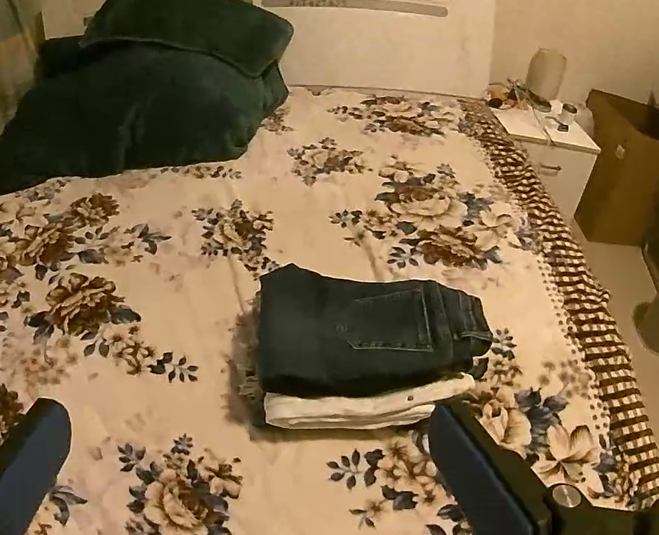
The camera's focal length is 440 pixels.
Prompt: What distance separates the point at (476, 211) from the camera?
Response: around 105.5 centimeters

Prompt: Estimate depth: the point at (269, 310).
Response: around 61.8 centimeters

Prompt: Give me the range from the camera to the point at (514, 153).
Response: around 130.0 centimeters

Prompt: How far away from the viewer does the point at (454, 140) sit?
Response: around 132.5 centimeters

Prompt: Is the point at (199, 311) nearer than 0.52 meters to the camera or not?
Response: no

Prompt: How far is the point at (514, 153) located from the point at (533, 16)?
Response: around 76.9 centimeters

